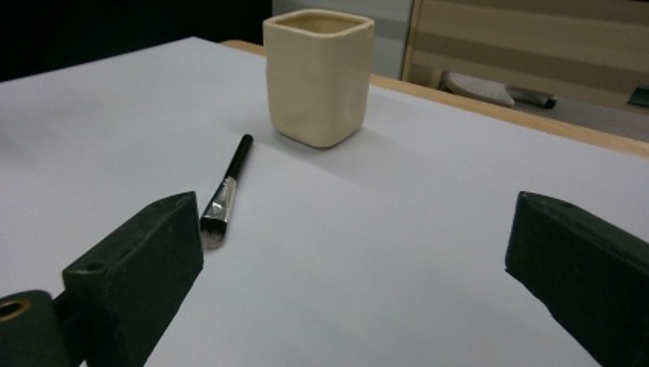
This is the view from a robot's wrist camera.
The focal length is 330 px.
Give the depth of the cup relative to the camera. (in cm) Number only. 26.9
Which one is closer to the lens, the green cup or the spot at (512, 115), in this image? Not in view
Taking the spot at (640, 196) as the reference, how far behind it is the spot at (391, 118) in depth? (in cm) Number only. 10.2
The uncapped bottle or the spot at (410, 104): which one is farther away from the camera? Not in frame
